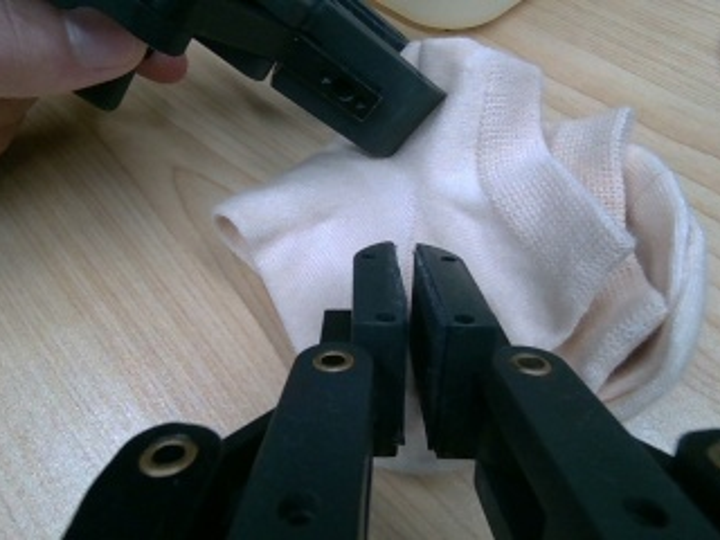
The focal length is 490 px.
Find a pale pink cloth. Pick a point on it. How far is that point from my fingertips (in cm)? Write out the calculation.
Where the fingertips would meet: pixel (402, 298), depth: about 11.2 cm
Pale pink cloth: pixel (541, 196), depth: about 9.5 cm
Forward = object depth - fingertip depth = 9.5 - 11.2 = -1.7 cm
Right of the fingertips: about 2.6 cm
Down from the fingertips: about -2.1 cm
Straight-line distance = sqrt(forward^2 + right^2 + down^2) = sqrt((-1.7)^2 + 2.6^2 + (-2.1)^2) = 3.7 cm
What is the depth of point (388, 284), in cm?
8.5
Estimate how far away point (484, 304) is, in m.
0.076
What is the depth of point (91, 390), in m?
0.116
